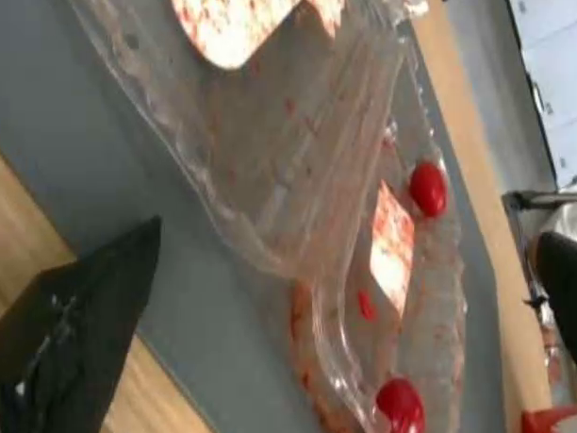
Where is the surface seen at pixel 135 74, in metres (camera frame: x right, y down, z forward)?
(-0.043, -0.030, 0.134)

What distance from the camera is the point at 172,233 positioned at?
134 millimetres

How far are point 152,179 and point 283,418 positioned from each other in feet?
0.245

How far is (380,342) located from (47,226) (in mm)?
134

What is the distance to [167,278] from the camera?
129 millimetres

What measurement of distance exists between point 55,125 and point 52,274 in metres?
0.033

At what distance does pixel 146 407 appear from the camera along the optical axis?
0.382ft

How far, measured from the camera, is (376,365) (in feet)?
0.609

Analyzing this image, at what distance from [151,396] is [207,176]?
5.1 centimetres

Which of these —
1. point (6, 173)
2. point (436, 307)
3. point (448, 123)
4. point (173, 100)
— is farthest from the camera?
point (448, 123)

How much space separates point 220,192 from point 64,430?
8.0 centimetres

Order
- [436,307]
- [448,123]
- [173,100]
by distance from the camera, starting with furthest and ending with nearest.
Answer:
[448,123]
[436,307]
[173,100]

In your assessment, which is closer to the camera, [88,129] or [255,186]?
[88,129]

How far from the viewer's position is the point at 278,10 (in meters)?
0.183

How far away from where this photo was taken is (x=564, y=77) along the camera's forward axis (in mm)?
2652

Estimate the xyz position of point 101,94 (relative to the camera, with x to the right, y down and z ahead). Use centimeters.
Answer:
(-4.9, -2.4, 12.4)

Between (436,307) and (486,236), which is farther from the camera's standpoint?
(486,236)

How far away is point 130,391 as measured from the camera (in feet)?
0.373

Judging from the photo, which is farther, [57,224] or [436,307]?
[436,307]

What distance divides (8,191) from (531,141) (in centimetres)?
348.9

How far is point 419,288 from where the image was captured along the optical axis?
23.4 centimetres

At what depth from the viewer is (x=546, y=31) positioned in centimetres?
254.4

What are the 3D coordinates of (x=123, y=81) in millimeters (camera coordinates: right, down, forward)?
(-45, -28, 130)
